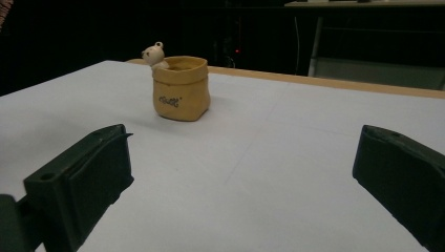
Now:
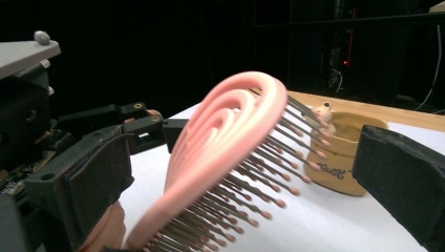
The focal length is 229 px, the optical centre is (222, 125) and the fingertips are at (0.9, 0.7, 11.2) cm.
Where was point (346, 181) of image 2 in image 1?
[181, 108]
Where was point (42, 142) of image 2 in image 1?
out of view
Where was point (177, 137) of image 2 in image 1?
out of view
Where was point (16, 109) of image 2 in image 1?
out of view
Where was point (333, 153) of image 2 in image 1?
[167, 85]
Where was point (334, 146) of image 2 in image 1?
[165, 77]
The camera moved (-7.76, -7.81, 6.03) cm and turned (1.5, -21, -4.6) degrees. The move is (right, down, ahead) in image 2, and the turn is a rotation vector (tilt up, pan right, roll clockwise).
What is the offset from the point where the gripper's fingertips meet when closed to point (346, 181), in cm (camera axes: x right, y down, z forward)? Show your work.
Match in image 1: (181, 108)
Lens distortion: small
Corrected for the turn = (181, 108) rotated by (-1.5, 21, 4.6) degrees = (267, 114)
Parallax in x = 267 - 346 = -79 px
Pixels from centre = 267 - 222 = 45 px
Depth = (focal length * move right - pixels from centre * move ahead) / parallax = (229 * (-7.76) - 45 * 6.03) / (-79) = (-1777.04 - 271.35) / (-79) = -2048.39 / (-79) = 25.9 cm
Right of the camera ~ 14.2 cm
Down from the camera ~ 6.3 cm
Offset = (right, down, depth) - fingertips = (14.2, 6.3, 25.9) - (0.9, 0.7, 11.2) = (13.3, 5.6, 14.7) cm
If I closed now, would that point be between the fingertips? no
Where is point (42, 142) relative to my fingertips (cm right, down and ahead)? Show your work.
Match in image 1: out of view, so can't triangulate
Depth ~ 12.5 cm
Right of the camera = (x - centre x) * depth / focal length = (42 - 222) * 12.5 / 229 = -9.8 cm
Down from the camera = (y - centre y) * depth / focal length = (142 - 125) * 12.5 / 229 = 0.9 cm
Offset = (right, down, depth) - fingertips = (-9.8, 0.9, 12.5) - (0.9, 0.7, 11.2) = (-10.7, 0.2, 1.3) cm
If I closed now, would that point be between the fingertips? no
